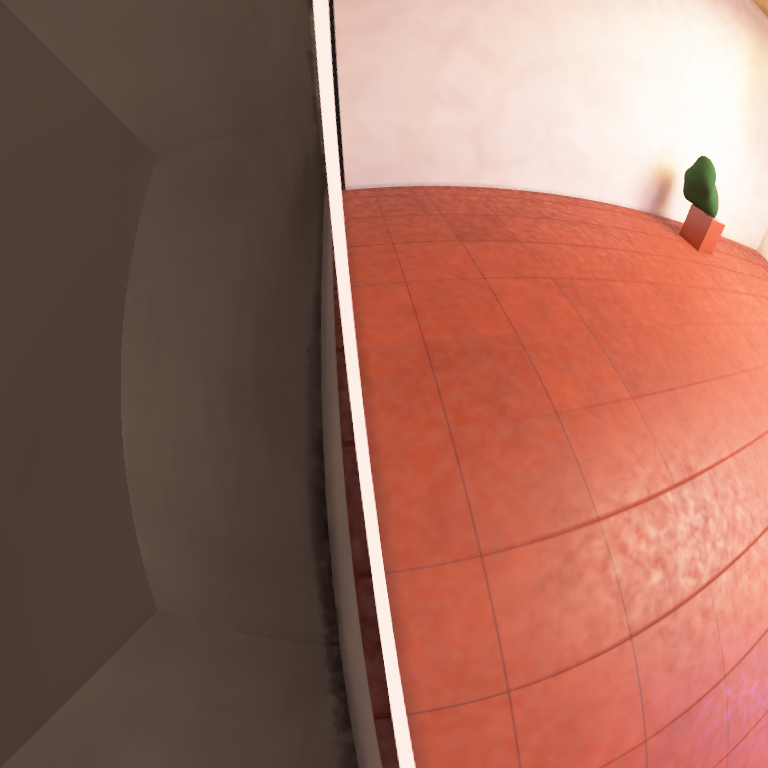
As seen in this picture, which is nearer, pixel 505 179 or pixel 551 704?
pixel 551 704

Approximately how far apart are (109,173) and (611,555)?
1069 mm

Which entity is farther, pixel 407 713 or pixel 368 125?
pixel 368 125

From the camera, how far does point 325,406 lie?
0.965 meters

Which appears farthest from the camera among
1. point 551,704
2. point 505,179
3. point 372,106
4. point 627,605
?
point 505,179

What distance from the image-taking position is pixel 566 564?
2.155 feet

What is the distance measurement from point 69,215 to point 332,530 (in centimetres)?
78.0

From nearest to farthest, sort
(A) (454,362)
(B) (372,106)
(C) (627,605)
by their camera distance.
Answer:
(C) (627,605) → (A) (454,362) → (B) (372,106)

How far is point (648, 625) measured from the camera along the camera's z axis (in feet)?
1.673

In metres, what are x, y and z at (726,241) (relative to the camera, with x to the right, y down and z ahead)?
(4.263, -1.774, 2.315)

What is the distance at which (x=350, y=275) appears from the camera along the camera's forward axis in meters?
1.378

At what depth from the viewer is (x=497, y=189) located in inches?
84.61

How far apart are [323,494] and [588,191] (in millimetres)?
3036

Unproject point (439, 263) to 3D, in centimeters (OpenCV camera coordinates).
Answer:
(25.0, -54.3, 143.3)

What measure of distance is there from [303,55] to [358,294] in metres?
1.146

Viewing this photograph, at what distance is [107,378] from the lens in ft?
0.396

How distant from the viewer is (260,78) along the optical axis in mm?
364

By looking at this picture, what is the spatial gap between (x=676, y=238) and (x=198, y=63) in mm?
3452

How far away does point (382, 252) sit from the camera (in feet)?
4.911

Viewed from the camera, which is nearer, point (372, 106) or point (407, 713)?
point (407, 713)

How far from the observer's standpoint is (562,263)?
1478 millimetres

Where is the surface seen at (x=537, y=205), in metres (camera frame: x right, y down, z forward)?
(1.096, -1.274, 1.987)

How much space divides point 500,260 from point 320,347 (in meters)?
0.970
